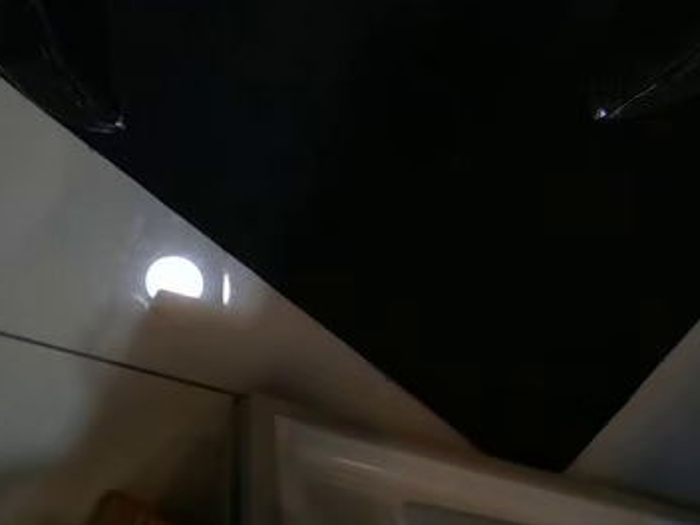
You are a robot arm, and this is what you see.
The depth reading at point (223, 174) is 67 cm.
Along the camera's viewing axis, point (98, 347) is 70 cm out.
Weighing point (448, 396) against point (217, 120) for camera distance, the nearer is point (217, 120).
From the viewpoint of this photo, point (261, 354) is 72 cm away.
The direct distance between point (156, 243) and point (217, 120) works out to 12 cm.
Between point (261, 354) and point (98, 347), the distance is 15 cm.
